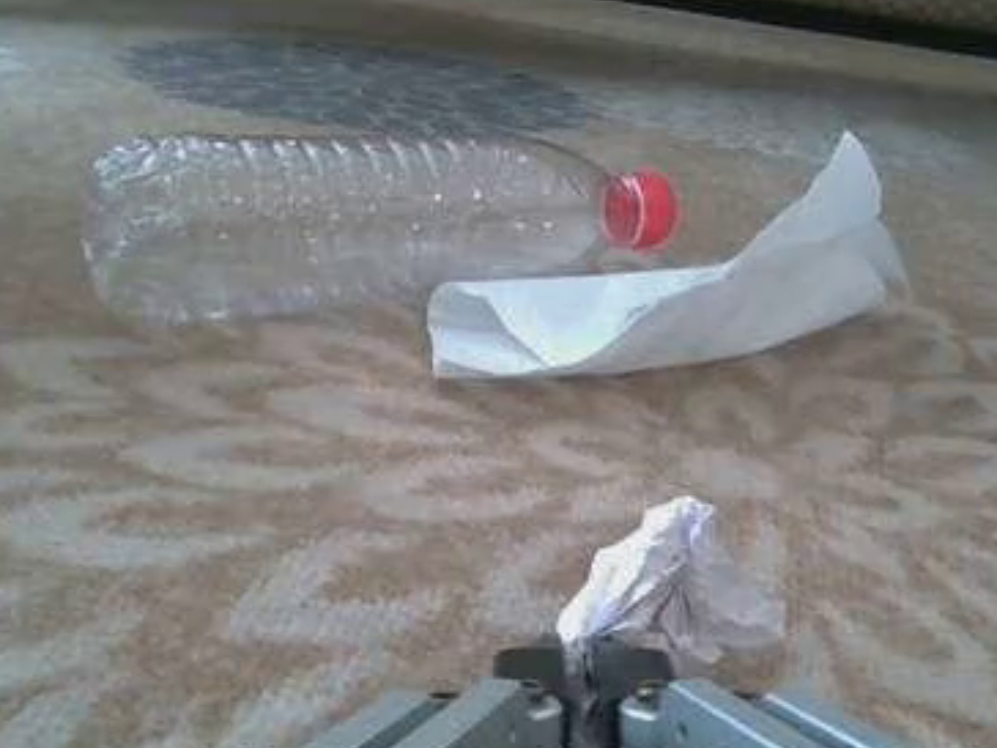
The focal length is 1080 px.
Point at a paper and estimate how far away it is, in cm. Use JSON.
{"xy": [820, 264], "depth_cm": 39.7}
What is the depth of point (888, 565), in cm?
28.5
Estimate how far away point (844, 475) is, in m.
0.331
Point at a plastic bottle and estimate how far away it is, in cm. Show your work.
Pixel: (212, 228)
Opposite edges: (380, 138), (383, 299)
Size in the image = sqrt((383 - 380)^2 + (299 - 138)^2) = 161 px
Actual size ≈ 5.9 cm
Depth = focal length * actual size / size in the image = 1080 * 5.9 / 161 = 39.6 cm
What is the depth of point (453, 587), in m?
0.252
